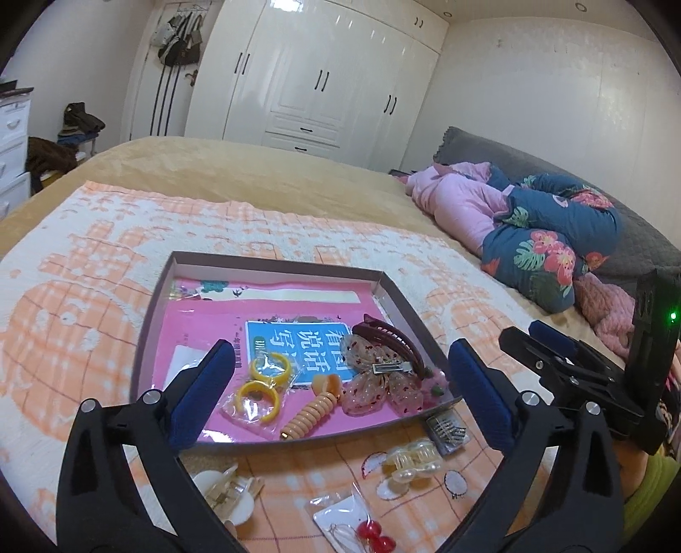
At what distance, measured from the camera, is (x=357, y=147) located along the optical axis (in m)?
2.58

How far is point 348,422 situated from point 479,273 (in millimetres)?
581

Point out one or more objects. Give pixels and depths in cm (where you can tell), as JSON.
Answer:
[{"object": "glittery bow clip", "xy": [379, 383], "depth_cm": 23.5}, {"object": "cream clip", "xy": [226, 489]}, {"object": "shallow brown box lid", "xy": [272, 265], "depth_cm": 33.0}, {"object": "orange spiral clip", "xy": [313, 411], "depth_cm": 19.3}, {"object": "clear pearl clip", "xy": [411, 464]}]

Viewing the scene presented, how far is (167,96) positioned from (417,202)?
9.493 ft

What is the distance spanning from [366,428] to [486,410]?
125 millimetres

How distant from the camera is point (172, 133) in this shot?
2.21 meters

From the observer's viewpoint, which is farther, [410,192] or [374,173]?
[374,173]

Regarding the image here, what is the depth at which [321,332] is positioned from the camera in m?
0.29

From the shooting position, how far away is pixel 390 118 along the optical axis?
2470 mm

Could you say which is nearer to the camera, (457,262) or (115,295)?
(115,295)

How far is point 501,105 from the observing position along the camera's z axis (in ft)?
5.12

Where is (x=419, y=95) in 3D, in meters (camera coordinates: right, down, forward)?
(0.901, -1.992, 2.390)

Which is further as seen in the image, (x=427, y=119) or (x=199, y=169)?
(x=427, y=119)

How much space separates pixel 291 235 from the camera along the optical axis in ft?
1.54

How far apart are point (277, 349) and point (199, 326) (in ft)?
0.28

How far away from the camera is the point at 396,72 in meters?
2.17

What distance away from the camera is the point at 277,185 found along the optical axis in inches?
29.80

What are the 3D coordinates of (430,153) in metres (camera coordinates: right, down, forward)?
(0.929, -1.215, 2.400)
